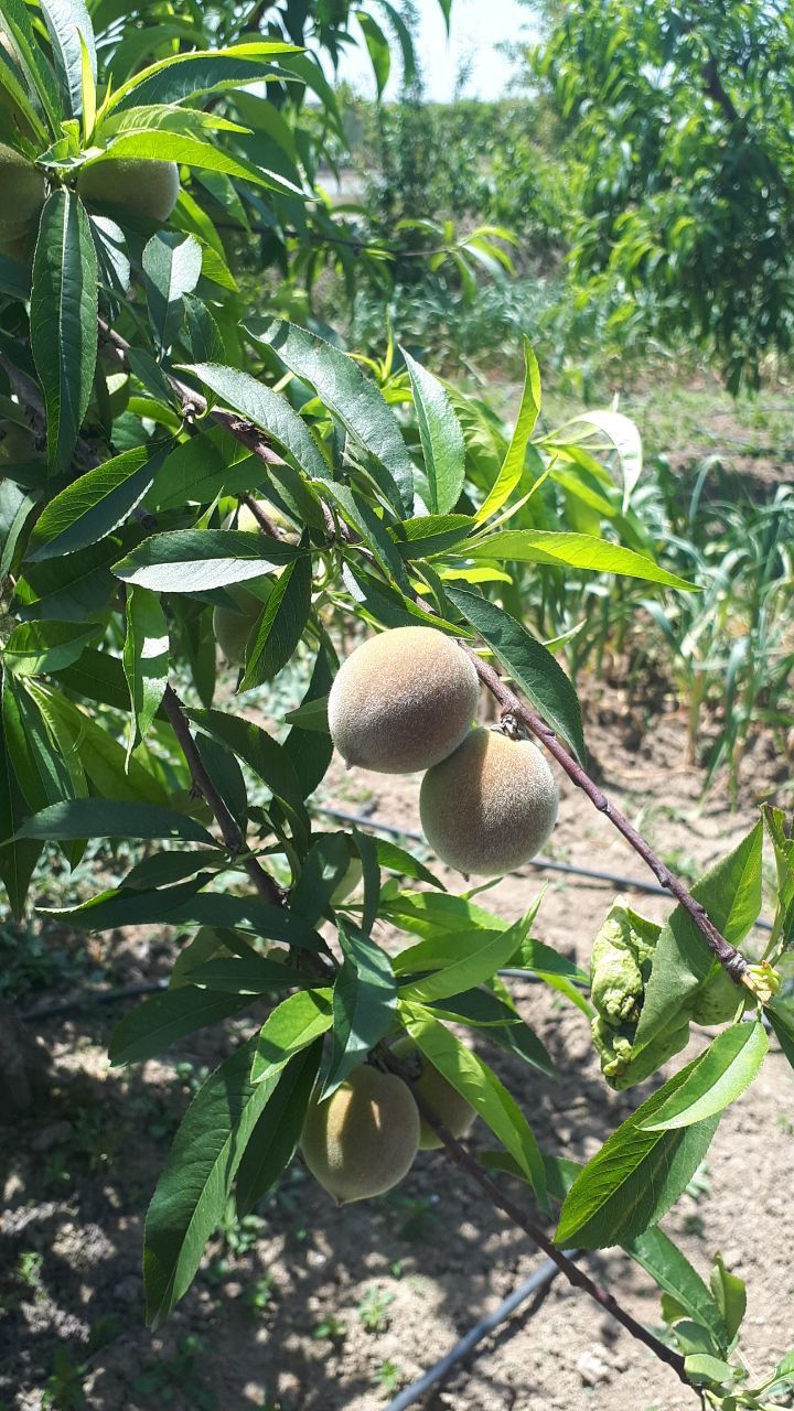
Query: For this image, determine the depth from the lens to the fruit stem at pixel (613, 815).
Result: About 46.0 cm
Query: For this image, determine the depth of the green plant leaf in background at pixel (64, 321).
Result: About 50.0 cm
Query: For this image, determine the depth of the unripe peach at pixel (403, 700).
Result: About 48.8 cm
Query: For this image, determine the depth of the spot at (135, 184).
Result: About 56.2 cm
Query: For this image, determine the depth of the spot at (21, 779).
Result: About 58.7 cm
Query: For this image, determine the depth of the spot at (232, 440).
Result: About 53.8 cm
